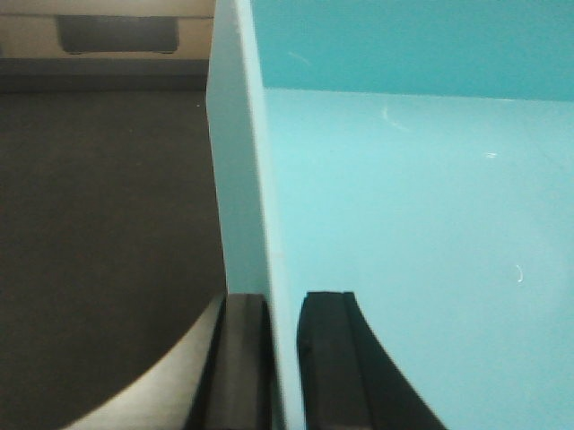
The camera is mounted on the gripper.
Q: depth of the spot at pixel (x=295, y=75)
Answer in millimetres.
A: 241 mm
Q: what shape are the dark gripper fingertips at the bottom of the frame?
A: They taper, narrow and flat at the tip and wider toward the bottom edge of the photo.
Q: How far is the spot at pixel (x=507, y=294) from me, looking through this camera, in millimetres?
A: 231 mm
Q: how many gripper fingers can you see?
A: Two
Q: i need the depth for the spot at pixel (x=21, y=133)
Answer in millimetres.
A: 753 mm
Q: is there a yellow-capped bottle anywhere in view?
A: No, there's no yellow-capped bottle in view.
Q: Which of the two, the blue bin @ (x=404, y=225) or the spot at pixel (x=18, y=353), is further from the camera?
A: the spot at pixel (x=18, y=353)
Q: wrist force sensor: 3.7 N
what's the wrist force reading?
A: 3.7 N
